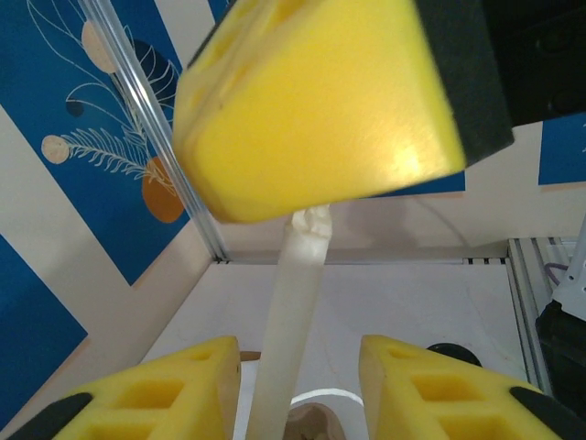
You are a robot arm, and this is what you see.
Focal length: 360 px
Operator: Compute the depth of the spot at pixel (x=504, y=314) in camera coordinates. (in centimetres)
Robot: 60.4 centimetres
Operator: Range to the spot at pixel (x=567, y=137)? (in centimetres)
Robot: 60.3 centimetres
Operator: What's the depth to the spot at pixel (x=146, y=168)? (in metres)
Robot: 0.836 metres
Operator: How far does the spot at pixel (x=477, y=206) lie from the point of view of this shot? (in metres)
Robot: 0.726 metres
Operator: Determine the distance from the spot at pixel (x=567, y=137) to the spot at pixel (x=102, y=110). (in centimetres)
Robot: 86.9 centimetres
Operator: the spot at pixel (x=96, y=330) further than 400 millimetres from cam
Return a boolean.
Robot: True
